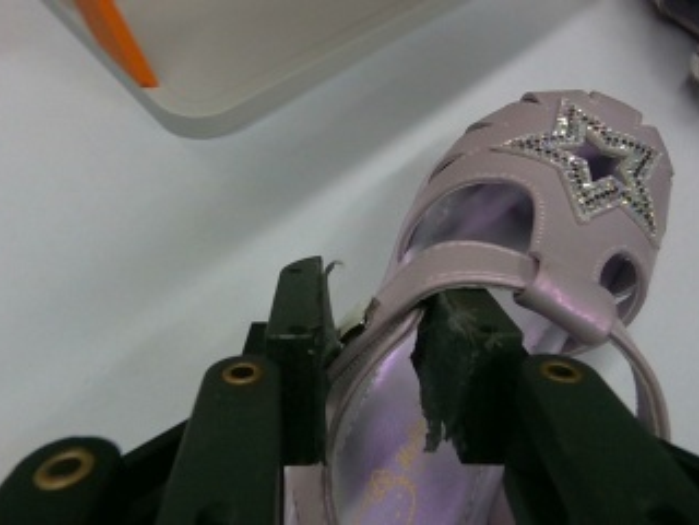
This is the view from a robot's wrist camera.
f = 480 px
point (479, 390) depth value (cm): 7.7
point (387, 71) depth beyond point (383, 265) (cm): 5.4
more distant: point (169, 442) or point (215, 165): point (215, 165)
point (136, 421) / point (479, 390) distance (cm): 11.0
